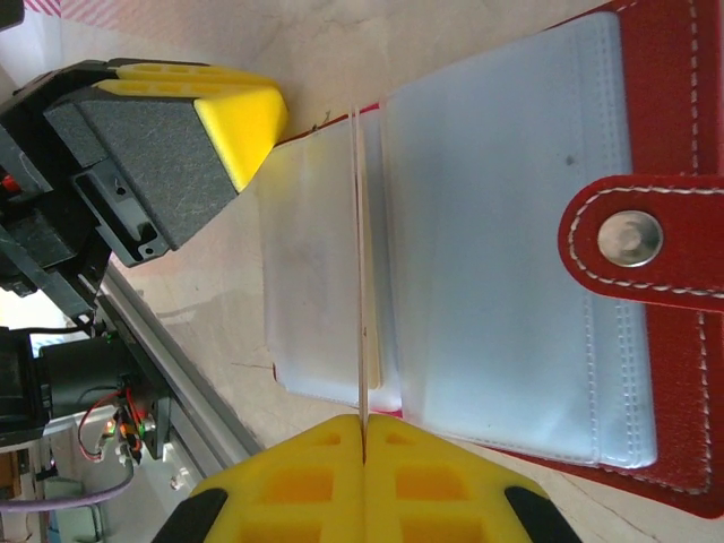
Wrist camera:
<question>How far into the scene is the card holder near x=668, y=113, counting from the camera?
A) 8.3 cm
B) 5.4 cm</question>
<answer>A) 8.3 cm</answer>
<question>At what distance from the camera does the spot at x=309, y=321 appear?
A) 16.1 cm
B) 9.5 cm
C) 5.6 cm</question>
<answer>A) 16.1 cm</answer>
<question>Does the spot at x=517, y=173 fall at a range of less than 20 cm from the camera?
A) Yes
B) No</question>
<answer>A) Yes</answer>
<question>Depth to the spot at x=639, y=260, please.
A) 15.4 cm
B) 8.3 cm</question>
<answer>B) 8.3 cm</answer>
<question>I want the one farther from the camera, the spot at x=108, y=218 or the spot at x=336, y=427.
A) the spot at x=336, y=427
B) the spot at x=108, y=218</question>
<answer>B) the spot at x=108, y=218</answer>
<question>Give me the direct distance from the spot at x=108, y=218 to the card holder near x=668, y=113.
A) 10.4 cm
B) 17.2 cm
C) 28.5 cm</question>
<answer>B) 17.2 cm</answer>
